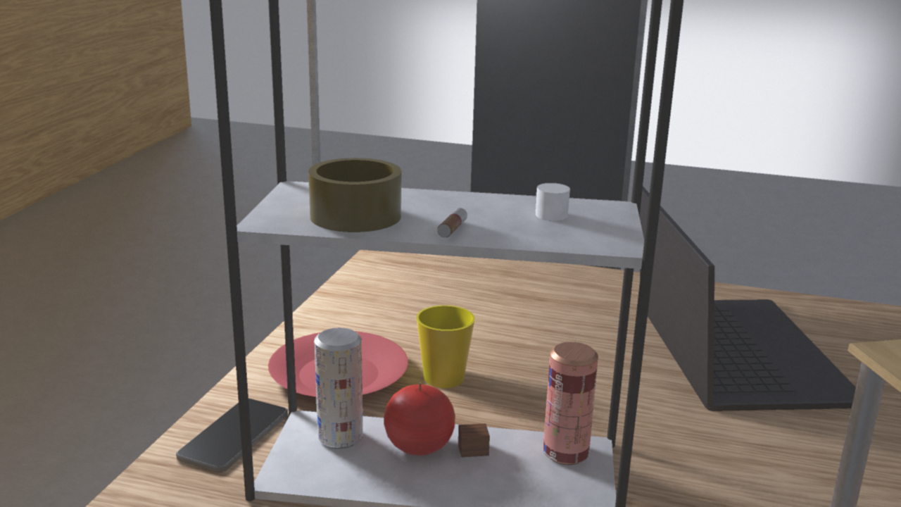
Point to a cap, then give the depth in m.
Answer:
[552,201], 0.906 m

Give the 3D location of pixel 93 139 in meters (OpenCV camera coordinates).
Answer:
(-1.885, -0.605, 4.795)

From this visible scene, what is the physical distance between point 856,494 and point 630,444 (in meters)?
0.21

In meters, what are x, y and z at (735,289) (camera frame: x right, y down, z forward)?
(0.482, 0.060, 1.536)

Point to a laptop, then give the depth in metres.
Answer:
[744,339], 1.333 metres

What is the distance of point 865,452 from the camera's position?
0.73 m

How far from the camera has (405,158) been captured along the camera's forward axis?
206.56 inches

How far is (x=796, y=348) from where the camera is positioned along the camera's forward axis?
131.2 centimetres

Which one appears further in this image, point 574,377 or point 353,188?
point 574,377

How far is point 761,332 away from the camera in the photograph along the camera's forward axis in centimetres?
135.9

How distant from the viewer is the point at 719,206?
14.981 feet

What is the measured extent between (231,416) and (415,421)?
0.840 ft

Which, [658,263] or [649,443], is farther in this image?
[658,263]

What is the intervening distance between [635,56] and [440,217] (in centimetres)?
178.5

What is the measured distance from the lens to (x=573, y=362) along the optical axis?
0.98 metres

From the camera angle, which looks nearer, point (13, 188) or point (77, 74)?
point (13, 188)

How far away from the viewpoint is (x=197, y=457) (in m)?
1.03

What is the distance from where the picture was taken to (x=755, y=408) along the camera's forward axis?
116.9 centimetres

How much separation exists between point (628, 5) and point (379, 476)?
1.85 metres
